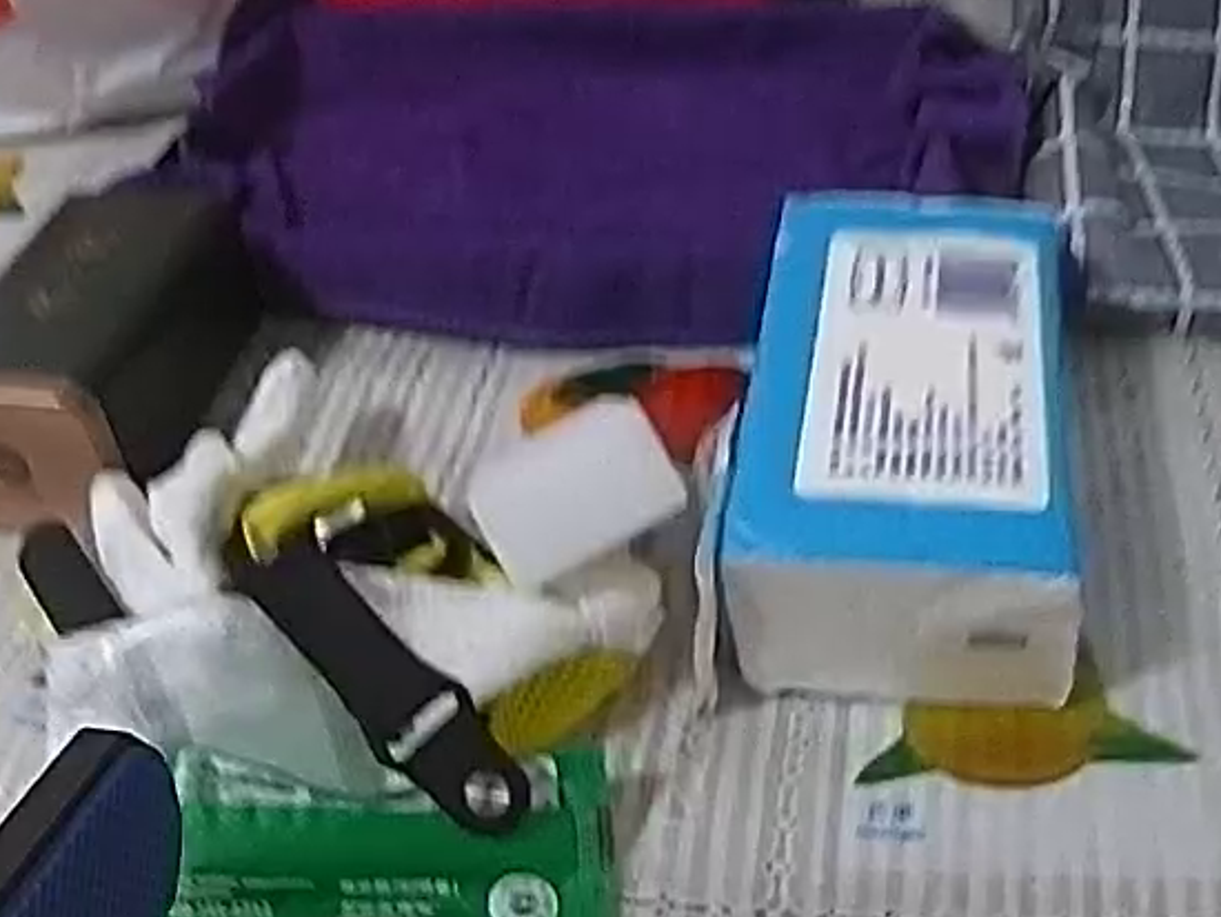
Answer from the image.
For a robot that picked up the blue tissue pack at (913, 438), which way would it carry it to reach the black strap at (382, 642), left or right in the frame?
[A] left [B] right
=> [A]
Considering only the image's vertical axis, to reach the black strap at (382, 642), which way does the white sponge block at (571, 498) need to move?
[A] down [B] up
=> [A]
Horizontally, relative to the white sponge block at (571, 498), is the blue tissue pack at (913, 438) left or right in the picture?
[A] left [B] right
=> [B]
Is the blue tissue pack at (913, 438) sitting left or right of the green wipes packet at (400, 849) in the photo?
[A] left [B] right
=> [B]
In the robot's view, is the white sponge block at (571, 498) wider than 0.04 m?
[A] No [B] Yes
=> [B]
